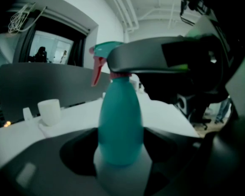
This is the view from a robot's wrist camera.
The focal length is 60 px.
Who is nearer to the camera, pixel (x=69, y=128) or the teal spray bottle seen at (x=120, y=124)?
teal spray bottle seen at (x=120, y=124)

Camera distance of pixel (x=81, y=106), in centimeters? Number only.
34.8

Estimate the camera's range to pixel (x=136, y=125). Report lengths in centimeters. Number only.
7.0

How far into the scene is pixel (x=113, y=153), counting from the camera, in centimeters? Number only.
6.4

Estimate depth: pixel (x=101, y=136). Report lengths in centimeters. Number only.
7.1

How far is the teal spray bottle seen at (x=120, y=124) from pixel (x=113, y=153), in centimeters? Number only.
4.1

